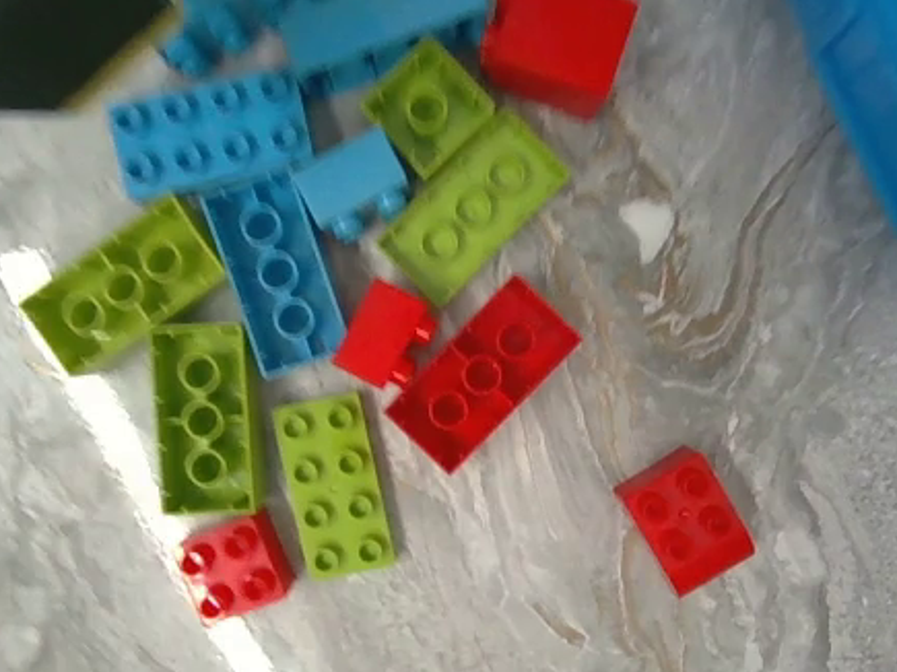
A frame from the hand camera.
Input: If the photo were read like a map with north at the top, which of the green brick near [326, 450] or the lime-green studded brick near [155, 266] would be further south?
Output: the green brick
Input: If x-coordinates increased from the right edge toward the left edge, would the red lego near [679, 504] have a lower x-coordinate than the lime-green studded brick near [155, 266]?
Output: yes
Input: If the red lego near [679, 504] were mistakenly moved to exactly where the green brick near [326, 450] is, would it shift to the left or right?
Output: left
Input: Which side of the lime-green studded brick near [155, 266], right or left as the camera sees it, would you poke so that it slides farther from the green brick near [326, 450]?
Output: right
